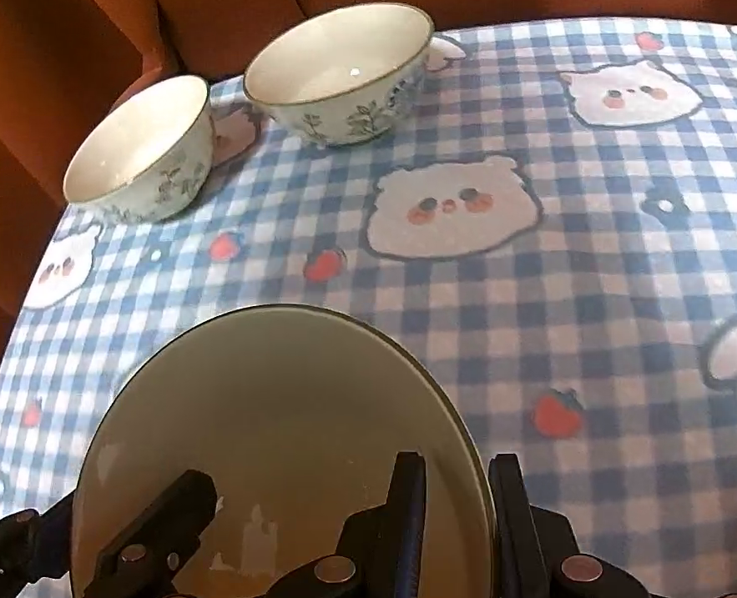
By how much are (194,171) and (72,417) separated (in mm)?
182

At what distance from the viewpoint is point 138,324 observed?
0.320m

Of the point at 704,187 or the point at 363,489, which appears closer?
the point at 363,489

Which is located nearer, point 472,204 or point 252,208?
point 472,204

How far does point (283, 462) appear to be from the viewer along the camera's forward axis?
139 mm

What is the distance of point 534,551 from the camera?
0.249ft

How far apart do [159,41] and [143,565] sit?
1.348 ft

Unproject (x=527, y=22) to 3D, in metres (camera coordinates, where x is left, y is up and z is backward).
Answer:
(-0.126, 0.241, -0.380)

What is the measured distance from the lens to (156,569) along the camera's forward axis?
0.104 meters

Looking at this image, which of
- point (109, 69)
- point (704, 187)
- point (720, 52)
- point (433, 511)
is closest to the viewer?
point (433, 511)

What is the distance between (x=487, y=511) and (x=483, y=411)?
0.139 meters

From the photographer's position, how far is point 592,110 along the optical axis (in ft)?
1.012

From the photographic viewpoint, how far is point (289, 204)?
33.4 centimetres

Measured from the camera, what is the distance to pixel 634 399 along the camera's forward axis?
0.204 metres

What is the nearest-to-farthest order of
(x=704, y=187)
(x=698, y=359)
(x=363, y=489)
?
(x=363, y=489), (x=698, y=359), (x=704, y=187)

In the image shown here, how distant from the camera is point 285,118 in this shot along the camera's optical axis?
0.957 feet

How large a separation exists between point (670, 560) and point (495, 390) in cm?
11.1

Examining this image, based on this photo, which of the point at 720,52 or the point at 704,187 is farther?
the point at 720,52

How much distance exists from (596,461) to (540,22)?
0.359 metres

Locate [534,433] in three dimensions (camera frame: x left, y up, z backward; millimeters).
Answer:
(-72, -59, -211)

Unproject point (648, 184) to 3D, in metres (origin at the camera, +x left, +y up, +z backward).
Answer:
(-0.160, 0.070, -0.264)

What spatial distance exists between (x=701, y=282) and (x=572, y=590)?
8.59 inches

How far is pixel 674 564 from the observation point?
162 mm
